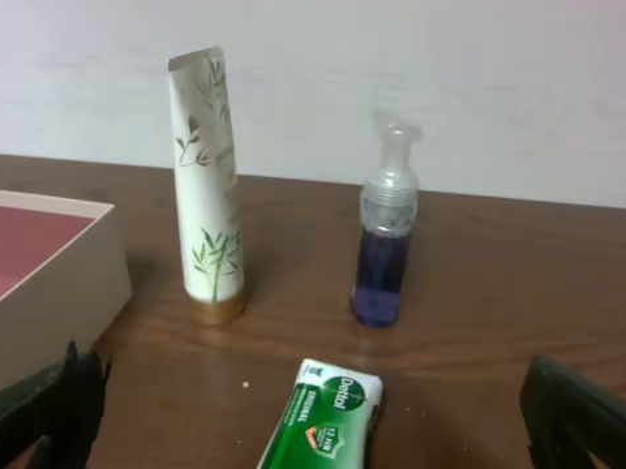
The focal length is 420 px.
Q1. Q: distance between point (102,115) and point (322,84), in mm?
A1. 323

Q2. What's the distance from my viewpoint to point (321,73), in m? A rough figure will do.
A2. 0.54

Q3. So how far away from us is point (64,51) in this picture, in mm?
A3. 564

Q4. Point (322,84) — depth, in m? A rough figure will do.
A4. 0.55

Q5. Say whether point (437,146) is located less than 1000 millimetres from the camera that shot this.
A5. Yes.

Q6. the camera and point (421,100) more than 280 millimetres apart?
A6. Yes.

